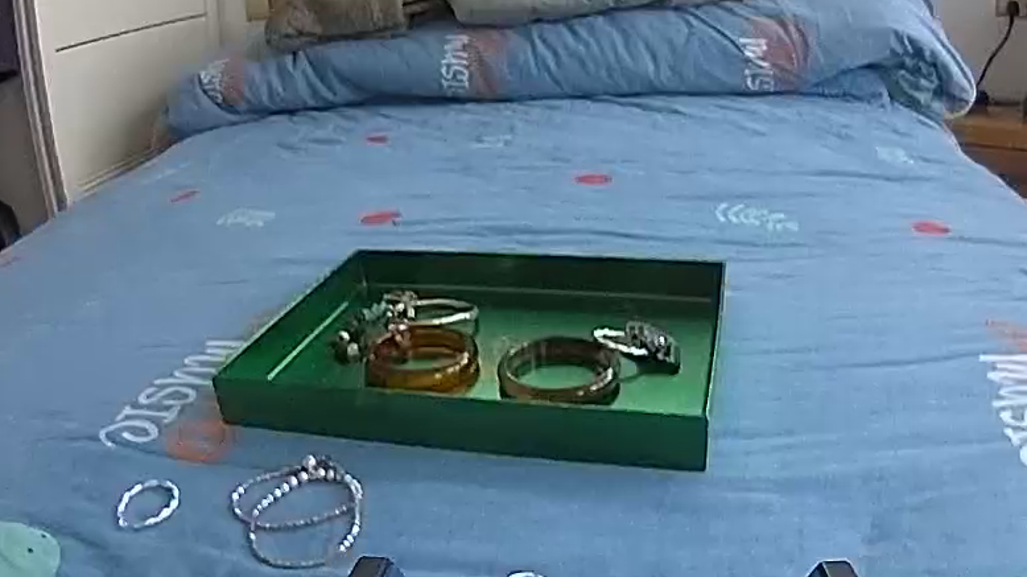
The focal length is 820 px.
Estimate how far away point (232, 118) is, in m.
1.460
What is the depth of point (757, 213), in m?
0.831
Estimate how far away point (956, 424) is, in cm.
45.1
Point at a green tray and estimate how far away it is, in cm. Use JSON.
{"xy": [566, 301], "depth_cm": 62.2}
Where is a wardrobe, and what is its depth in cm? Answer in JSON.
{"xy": [97, 33], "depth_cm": 148.2}
